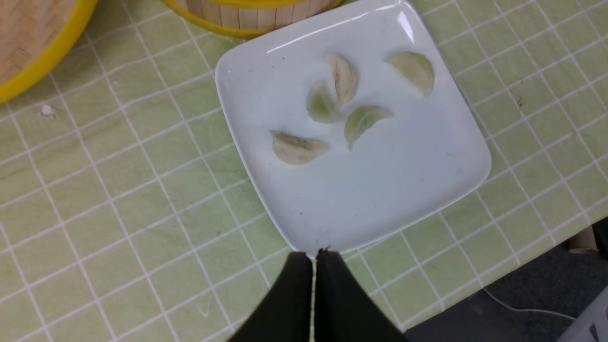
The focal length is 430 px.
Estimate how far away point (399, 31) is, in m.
0.469
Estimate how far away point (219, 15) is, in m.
0.422
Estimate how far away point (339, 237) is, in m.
0.423
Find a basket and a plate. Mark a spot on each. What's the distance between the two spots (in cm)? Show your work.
Basket: at (237, 18), depth ≈ 42.1 cm
Plate: at (340, 201), depth ≈ 43.1 cm
Offset across the image ≈ 20.7 cm
Depth offset = 43.1 - 42.1 = 1.0 cm
Total distance = √(offset across the image² + depth offset²) = √(20.7² + 1.0²) = 20.7 cm
